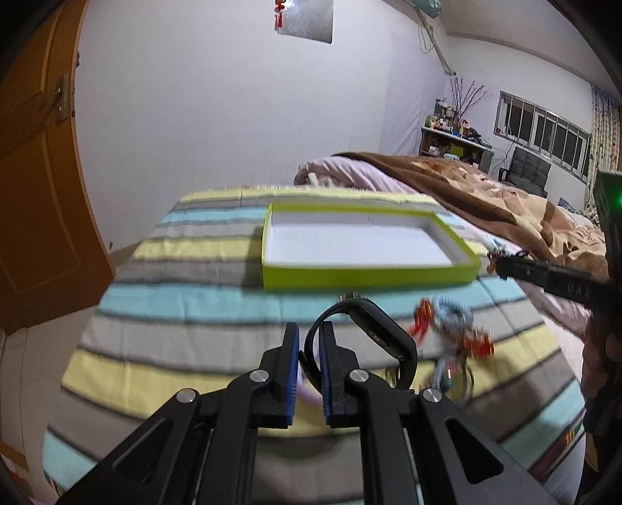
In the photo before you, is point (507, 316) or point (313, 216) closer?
point (507, 316)

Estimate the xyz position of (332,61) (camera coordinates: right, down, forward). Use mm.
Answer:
(161, -1319, 1111)

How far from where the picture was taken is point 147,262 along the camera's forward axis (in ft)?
0.877

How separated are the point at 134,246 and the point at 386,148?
2.020 m

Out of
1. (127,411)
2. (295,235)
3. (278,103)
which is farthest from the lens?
(278,103)

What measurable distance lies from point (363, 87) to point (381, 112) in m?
0.297

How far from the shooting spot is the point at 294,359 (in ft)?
0.297

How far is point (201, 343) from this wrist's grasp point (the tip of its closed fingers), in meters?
0.114

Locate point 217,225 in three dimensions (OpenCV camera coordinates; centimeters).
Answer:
(-14.0, -6.4, 35.1)

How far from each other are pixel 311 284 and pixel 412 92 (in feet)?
7.650

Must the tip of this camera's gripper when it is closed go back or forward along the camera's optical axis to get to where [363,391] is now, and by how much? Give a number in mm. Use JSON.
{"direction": "back", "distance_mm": 62}

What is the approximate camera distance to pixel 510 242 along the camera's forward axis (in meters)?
0.473

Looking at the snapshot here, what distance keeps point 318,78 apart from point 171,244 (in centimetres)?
143.7

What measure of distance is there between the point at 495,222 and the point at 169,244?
0.855m

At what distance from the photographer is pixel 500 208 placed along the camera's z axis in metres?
0.609

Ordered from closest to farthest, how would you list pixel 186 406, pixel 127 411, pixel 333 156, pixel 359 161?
pixel 186 406 → pixel 127 411 → pixel 359 161 → pixel 333 156

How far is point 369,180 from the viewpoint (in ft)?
2.160

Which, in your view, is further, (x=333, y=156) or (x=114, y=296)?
(x=333, y=156)

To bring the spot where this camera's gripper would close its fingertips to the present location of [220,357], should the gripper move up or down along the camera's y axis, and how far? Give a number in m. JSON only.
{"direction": "down", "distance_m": 0.040}

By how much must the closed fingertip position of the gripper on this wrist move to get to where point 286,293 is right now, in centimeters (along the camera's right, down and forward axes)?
(-2.1, -0.8, 11.5)

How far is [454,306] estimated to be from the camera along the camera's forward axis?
238 mm

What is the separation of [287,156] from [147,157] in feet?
2.707

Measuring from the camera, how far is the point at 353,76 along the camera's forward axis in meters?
1.251

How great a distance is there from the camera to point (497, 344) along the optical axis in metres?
0.193

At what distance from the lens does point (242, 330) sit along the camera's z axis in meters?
0.204

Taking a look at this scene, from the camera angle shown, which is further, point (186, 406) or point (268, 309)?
point (268, 309)

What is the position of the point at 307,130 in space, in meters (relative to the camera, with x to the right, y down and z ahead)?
(-0.001, -0.860, 1.332)
